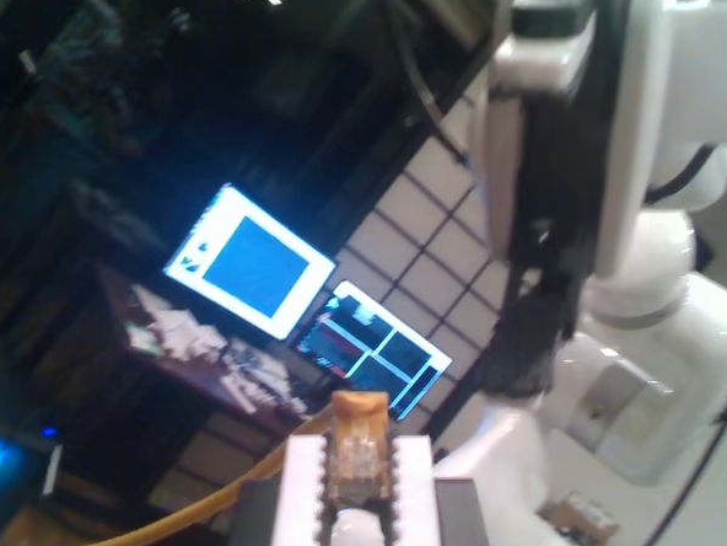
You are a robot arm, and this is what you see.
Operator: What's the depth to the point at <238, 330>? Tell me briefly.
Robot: Roughly 2.2 meters from the viewpoint.
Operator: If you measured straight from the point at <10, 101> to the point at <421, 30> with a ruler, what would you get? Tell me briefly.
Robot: Straight line: 1.4 meters.
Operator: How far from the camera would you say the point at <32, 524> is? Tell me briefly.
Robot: Around 2.1 meters.
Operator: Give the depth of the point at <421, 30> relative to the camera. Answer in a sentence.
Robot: The camera is 2.7 meters from the point at <421, 30>.
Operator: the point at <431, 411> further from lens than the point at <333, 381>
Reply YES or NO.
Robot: YES
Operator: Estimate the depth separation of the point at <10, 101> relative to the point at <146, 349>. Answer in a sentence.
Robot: The point at <10, 101> is farther by 0.7 meters.
